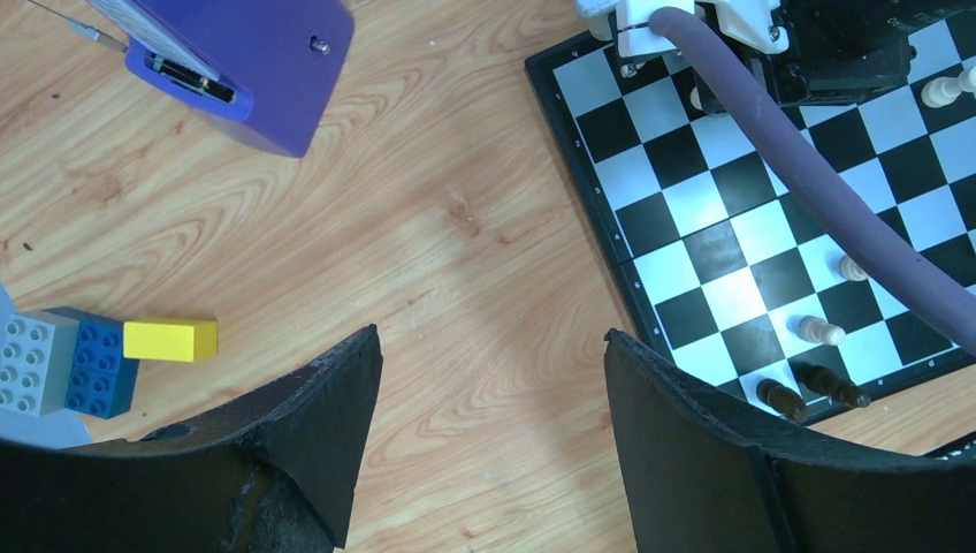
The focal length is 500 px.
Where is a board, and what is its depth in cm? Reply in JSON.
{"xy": [723, 259], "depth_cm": 31.0}
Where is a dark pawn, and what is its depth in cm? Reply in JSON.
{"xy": [777, 396], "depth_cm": 29.6}
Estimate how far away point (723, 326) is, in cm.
31.3
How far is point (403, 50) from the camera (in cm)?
33.3
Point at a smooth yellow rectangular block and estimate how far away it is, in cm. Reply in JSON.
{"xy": [157, 339], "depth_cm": 33.0}
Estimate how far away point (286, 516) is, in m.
0.081
